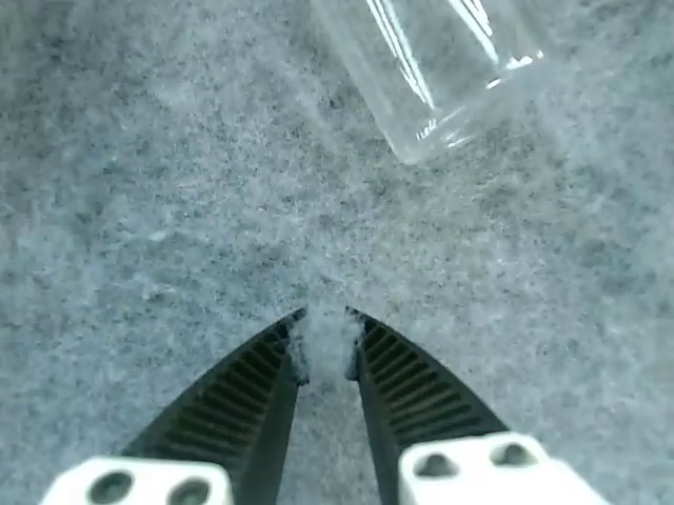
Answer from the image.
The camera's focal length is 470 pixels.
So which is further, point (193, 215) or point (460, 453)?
I'd go with point (193, 215).
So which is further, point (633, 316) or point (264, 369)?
I'd go with point (633, 316).
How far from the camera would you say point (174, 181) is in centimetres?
Looks like 14.5 cm.
